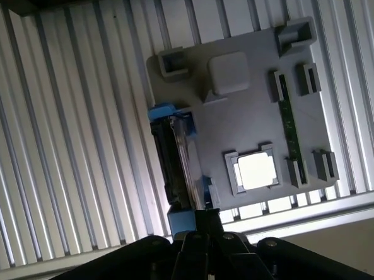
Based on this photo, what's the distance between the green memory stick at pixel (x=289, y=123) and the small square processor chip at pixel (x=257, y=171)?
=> approx. 73 millimeters
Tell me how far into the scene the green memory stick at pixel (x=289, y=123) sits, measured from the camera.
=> approx. 316 millimeters
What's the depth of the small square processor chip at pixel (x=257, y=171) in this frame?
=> approx. 322 millimeters
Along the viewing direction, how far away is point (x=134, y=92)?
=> approx. 333 millimeters
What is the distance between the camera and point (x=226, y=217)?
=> approx. 342 millimeters
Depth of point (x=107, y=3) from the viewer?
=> approx. 329 millimeters
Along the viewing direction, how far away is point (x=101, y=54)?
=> approx. 330 millimeters
